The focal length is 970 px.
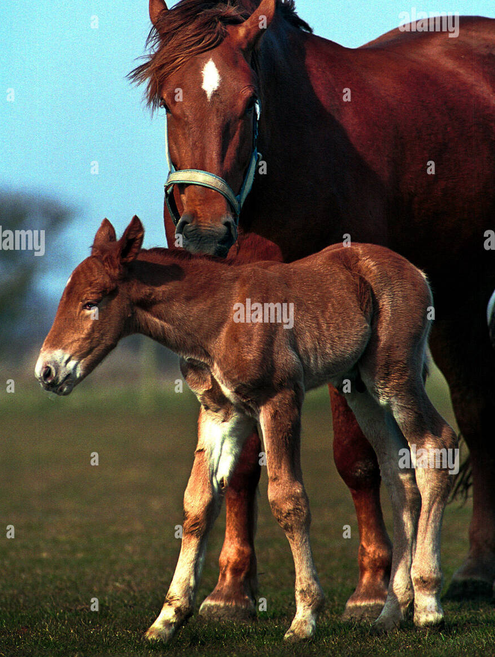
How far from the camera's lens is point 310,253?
5.57 m

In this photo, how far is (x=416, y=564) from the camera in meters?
4.72

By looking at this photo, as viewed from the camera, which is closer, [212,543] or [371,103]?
[371,103]

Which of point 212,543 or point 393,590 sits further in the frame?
point 212,543

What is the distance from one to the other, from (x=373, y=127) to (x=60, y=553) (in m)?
5.18

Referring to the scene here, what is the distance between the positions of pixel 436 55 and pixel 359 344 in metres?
3.16

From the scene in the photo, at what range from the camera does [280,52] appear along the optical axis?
18.6ft

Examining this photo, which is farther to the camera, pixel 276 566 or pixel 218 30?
pixel 276 566

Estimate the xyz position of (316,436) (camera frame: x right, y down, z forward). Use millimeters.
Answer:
(1507, 2365, 21170)

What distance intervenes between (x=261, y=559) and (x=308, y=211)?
4.17m

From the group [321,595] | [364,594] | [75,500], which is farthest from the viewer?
[75,500]

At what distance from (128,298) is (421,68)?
3296 mm

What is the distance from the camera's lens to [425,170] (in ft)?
20.3

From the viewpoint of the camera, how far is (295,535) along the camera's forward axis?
4.43 metres

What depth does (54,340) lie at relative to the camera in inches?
169

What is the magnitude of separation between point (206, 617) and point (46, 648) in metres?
1.24

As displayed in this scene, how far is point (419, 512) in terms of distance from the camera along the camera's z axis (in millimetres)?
4964

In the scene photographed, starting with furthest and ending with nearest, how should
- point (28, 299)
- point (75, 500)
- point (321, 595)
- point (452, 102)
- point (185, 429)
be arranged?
point (28, 299) > point (185, 429) > point (75, 500) > point (452, 102) > point (321, 595)

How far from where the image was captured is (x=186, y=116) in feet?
16.3

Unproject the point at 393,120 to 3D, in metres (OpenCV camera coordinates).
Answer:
(0.92, -1.31, 6.13)

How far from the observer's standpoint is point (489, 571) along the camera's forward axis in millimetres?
7037

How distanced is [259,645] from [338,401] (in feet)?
5.69

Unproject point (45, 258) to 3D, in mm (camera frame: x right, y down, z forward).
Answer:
(-9416, -3259, 45391)
